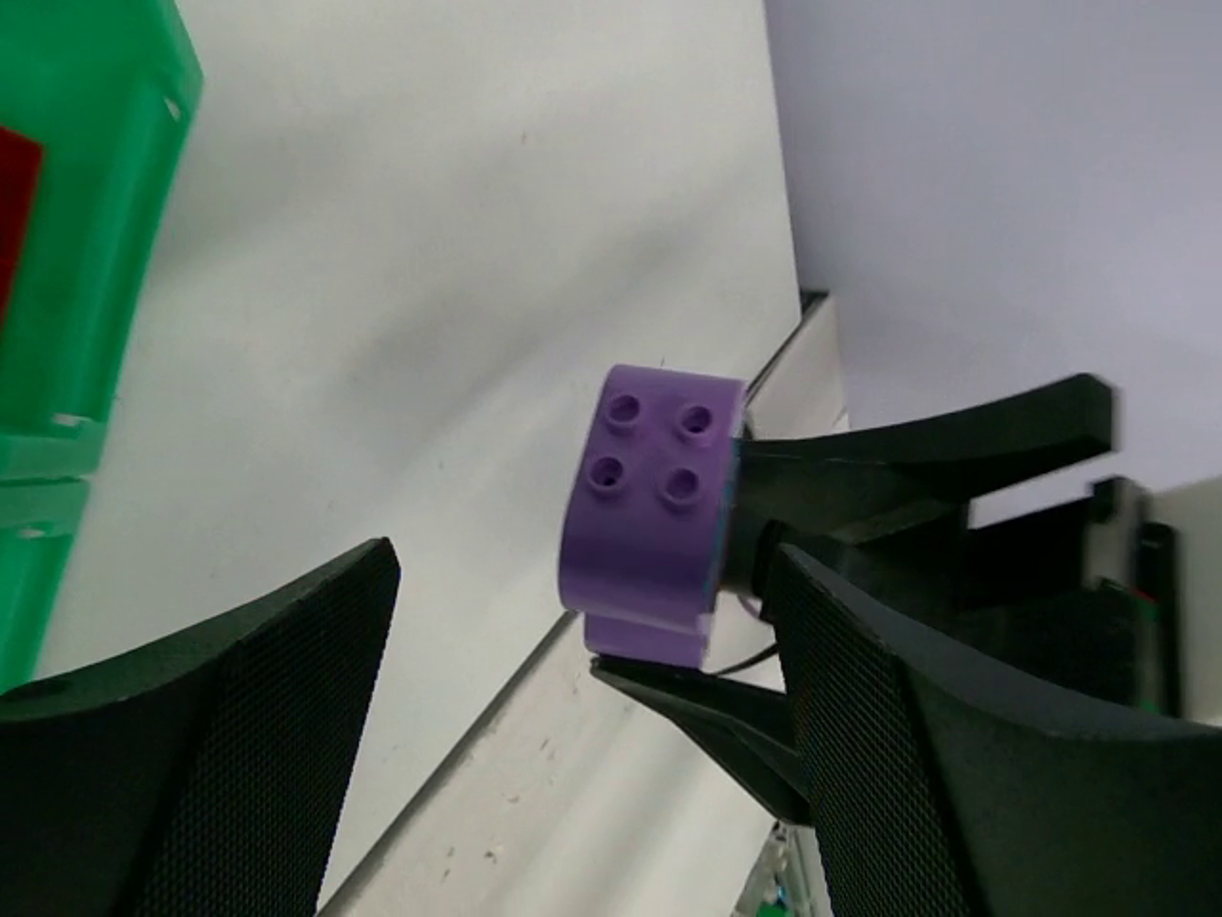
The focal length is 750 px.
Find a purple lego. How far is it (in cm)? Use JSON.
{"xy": [655, 472], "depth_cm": 16.0}
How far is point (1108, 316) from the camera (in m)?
0.57
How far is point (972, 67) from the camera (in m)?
0.51
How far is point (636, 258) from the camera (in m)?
0.45
